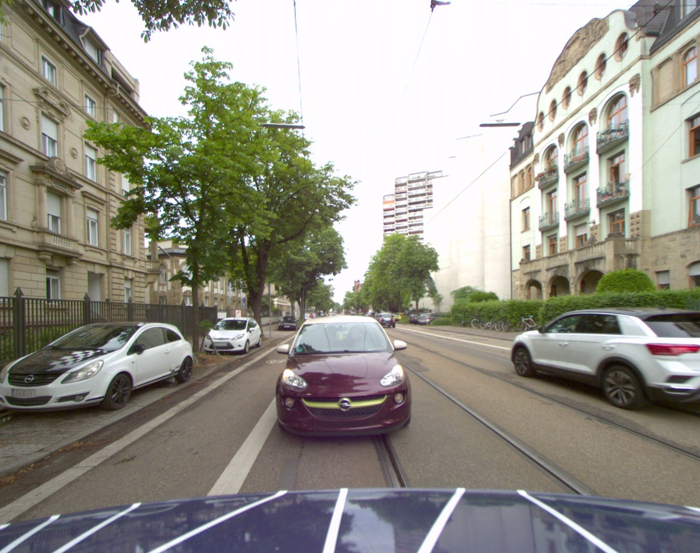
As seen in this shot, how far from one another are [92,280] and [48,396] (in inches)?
814

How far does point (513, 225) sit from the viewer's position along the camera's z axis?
34.8m

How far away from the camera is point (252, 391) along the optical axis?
24.2ft

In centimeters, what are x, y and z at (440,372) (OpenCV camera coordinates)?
(239, 256, 892)

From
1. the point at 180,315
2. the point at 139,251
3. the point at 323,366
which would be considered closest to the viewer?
the point at 323,366

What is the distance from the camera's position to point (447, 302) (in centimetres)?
6190

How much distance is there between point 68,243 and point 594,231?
31.3 meters

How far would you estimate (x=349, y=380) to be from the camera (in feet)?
12.9

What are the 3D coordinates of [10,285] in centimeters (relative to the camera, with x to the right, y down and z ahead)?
(-1521, 43, 1527)

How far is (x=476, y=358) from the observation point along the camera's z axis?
11698 mm

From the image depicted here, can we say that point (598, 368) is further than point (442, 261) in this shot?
No

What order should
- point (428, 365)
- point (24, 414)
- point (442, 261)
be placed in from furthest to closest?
point (442, 261)
point (428, 365)
point (24, 414)

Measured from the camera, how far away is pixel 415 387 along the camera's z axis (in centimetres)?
719

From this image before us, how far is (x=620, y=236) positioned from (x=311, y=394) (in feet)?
73.3

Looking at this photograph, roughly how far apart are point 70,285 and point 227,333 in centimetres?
1160

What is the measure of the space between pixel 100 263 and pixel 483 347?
22.3m

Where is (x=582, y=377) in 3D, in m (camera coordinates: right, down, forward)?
(3.90, 1.70, 5.70)

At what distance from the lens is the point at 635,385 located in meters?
4.76

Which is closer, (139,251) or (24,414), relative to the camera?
(24,414)

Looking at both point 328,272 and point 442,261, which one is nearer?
point 328,272

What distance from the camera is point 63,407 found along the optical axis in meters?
4.83

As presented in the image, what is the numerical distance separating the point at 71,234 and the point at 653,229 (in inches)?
1245

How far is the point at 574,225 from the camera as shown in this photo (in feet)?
83.6
